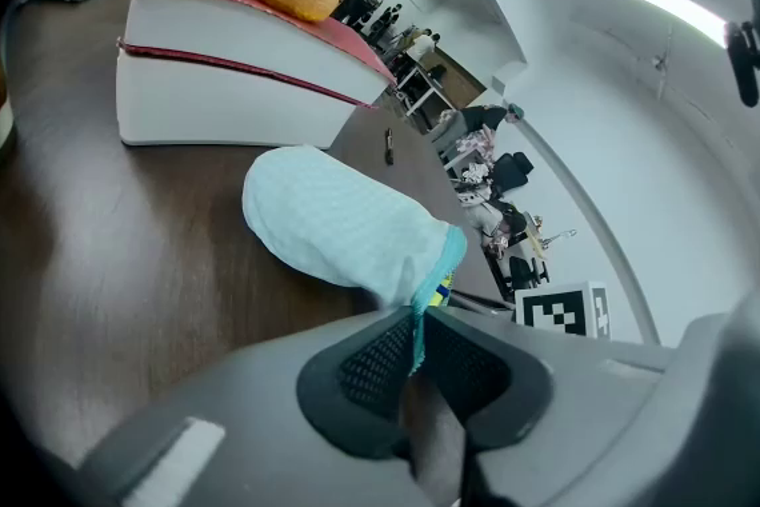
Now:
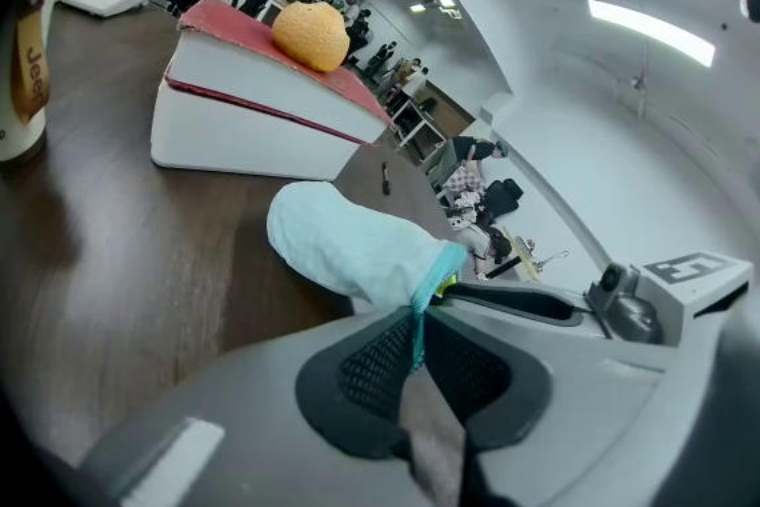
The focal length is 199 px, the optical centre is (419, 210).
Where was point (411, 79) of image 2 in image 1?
[417, 42]
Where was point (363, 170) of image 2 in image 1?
[362, 137]
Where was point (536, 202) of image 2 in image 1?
[546, 177]
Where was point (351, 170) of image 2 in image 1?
[348, 137]
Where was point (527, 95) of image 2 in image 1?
[542, 66]
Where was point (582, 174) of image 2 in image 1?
[595, 152]
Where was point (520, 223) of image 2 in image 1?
[528, 198]
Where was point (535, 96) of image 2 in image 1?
[550, 68]
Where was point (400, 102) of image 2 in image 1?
[406, 66]
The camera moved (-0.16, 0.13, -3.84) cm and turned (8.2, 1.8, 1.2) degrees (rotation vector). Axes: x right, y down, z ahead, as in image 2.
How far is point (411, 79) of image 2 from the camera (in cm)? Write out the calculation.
In image 1: (417, 42)
Lens distortion: too large to triangulate
Depth ≈ 421.5 cm
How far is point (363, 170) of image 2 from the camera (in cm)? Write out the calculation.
In image 1: (362, 137)
Lens distortion: small
Corrected for the turn = (362, 137) rotated by (-8.2, -1.8, -1.2) degrees = (356, 169)
Disparity in x = 356 − 363 = -7 px, too small to triangulate
Depth ≈ 43.0 cm
